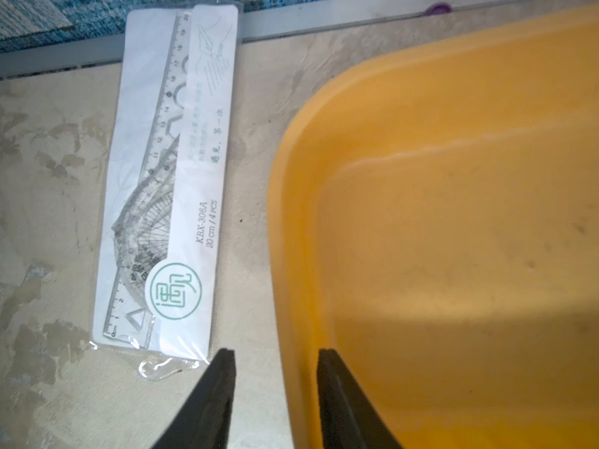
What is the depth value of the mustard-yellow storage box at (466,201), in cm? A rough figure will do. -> Roughly 14 cm.
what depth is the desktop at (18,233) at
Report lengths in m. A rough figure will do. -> Approximately 0.17 m.
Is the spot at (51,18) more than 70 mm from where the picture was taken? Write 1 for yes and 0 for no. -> 1
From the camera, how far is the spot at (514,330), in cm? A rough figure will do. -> 14 cm.
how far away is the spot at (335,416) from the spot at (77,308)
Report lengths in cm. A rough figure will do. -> The distance is about 18 cm.
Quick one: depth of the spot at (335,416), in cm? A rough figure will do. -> I'd estimate 7 cm.
